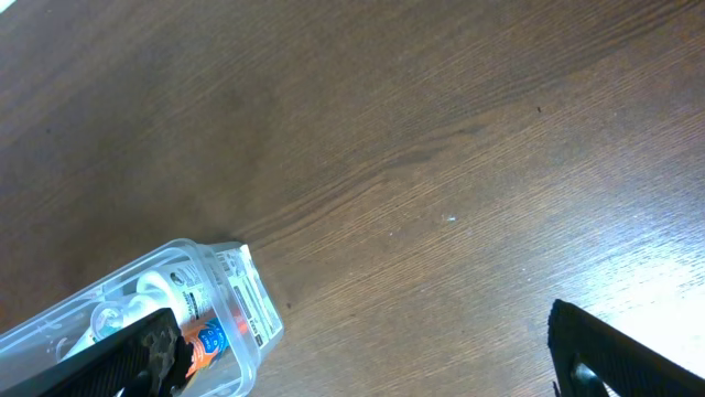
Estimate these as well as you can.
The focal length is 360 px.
In the comparison between pixel (67, 131) and pixel (318, 129), the closer to the camera is pixel (318, 129).
Pixel (412, 373) is more remote from the camera than pixel (164, 296) by 2.5 inches.
A string stretched from pixel (115, 43) to pixel (67, 131) would measure 4.7 inches.
The 3D distance between pixel (412, 373) and pixel (164, 296) comes to 9.2 inches.
From the lens, pixel (546, 296) is about 12.5 inches away.
From the camera's viewpoint, the closer of pixel (115, 43) and pixel (641, 130) is pixel (641, 130).
The distance from pixel (641, 130) to pixel (546, 296) is 6.4 inches.
